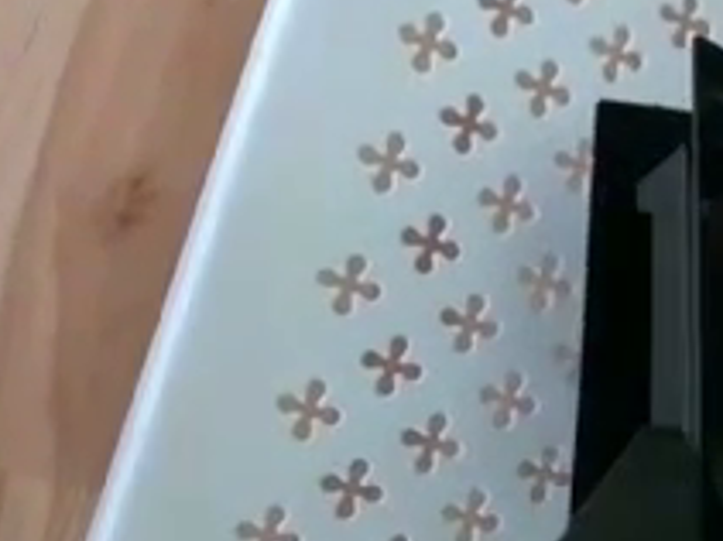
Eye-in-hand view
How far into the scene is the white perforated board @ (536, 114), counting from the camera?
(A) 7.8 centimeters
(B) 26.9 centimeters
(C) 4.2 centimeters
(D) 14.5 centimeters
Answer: D
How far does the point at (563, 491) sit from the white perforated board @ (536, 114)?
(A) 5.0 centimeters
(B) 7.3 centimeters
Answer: A
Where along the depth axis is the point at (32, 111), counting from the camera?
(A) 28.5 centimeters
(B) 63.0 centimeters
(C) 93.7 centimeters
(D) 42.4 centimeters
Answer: A
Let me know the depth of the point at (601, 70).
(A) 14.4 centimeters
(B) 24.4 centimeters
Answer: A
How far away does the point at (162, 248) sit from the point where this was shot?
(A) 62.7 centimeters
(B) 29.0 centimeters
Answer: B
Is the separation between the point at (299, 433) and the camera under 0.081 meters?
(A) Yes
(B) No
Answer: B
